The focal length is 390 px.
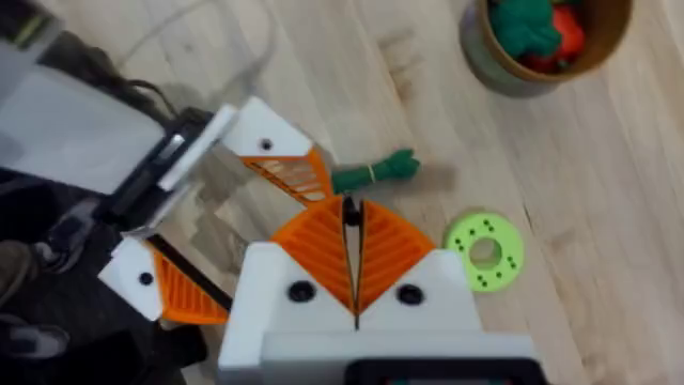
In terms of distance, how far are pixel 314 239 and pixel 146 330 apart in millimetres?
1482

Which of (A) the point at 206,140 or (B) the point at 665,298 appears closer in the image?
(A) the point at 206,140

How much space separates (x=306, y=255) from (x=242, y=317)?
44 millimetres

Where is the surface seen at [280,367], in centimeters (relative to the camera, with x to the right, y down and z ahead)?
(-1.8, 4.8, 10.3)

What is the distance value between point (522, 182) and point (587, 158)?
0.264 feet

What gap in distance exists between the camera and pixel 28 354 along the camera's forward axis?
1.320 metres

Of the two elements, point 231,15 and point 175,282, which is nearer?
point 175,282

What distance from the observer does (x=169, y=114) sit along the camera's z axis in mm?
444

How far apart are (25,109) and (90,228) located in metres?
1.326

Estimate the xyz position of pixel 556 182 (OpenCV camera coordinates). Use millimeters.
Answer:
(244, -5, 455)

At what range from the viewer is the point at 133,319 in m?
1.382

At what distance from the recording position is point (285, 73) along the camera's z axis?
1.454 feet

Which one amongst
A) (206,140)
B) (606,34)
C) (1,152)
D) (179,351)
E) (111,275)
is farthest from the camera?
(179,351)

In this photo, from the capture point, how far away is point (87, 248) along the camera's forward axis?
136.0cm

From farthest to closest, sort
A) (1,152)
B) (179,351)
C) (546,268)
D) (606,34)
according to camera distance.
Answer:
(546,268) → (179,351) → (606,34) → (1,152)

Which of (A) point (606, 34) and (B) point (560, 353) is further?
(B) point (560, 353)

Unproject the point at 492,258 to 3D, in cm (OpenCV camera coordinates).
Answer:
(16.9, 8.3, 45.4)

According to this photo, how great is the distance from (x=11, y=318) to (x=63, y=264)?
10.55 inches

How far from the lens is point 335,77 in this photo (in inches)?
17.49

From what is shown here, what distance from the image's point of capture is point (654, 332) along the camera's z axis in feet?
1.531

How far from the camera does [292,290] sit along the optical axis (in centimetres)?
14.0

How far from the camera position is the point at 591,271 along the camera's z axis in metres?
0.462

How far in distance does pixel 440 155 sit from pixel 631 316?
0.982ft
